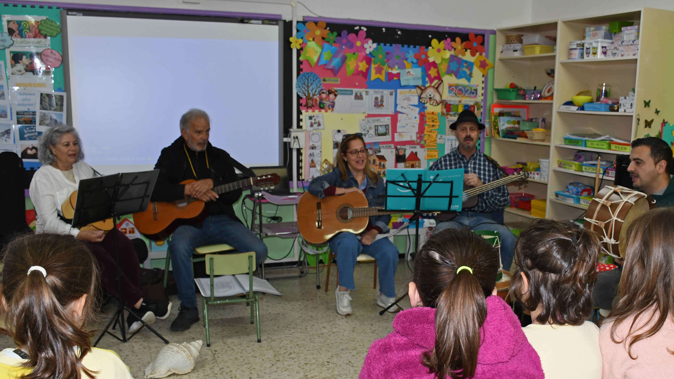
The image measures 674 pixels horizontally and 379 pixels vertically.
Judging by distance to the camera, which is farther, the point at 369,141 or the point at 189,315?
the point at 369,141

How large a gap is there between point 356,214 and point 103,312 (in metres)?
1.79

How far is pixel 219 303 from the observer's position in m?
2.99

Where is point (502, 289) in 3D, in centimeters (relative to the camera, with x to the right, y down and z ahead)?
(87, 53, 278)

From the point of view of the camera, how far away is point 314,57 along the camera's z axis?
430 cm

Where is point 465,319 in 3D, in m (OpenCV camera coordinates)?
(0.26, 0.27, 1.08)

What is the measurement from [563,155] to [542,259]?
326 cm

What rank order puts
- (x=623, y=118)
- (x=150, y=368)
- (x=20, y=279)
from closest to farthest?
1. (x=20, y=279)
2. (x=150, y=368)
3. (x=623, y=118)

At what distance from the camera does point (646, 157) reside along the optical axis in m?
3.13

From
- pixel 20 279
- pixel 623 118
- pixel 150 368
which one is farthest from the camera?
pixel 623 118

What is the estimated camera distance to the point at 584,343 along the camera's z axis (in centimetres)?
140

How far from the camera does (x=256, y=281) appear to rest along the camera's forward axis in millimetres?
3260

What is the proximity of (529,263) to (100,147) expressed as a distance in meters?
3.34

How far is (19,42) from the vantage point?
3.61 metres

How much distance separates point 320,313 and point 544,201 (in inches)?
90.9

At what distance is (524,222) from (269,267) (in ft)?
7.69

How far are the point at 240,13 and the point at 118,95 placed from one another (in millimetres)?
1101

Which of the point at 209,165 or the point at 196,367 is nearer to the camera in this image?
the point at 196,367

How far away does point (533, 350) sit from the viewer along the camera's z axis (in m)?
1.20

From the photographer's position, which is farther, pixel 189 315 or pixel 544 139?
pixel 544 139

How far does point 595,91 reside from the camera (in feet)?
14.5

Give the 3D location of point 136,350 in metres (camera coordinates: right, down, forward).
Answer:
(-1.13, 0.91, 2.98)

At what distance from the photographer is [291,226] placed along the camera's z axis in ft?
13.4
